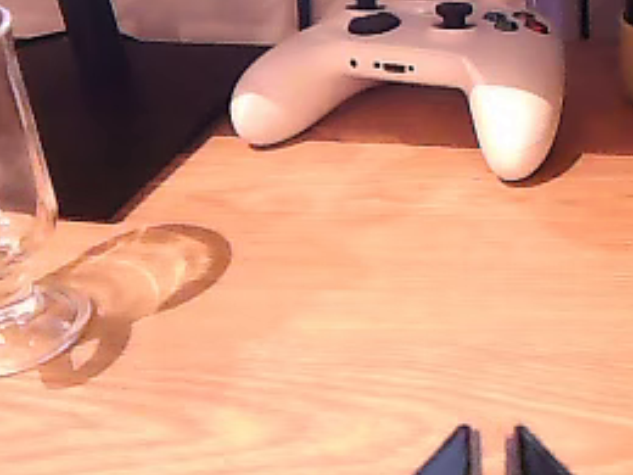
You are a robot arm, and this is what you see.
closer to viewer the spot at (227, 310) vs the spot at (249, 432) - The spot at (249, 432)
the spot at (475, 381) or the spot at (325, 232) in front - The spot at (475, 381)
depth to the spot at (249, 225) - 46.0 cm
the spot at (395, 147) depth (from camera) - 50.9 cm
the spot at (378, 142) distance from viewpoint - 51.5 cm
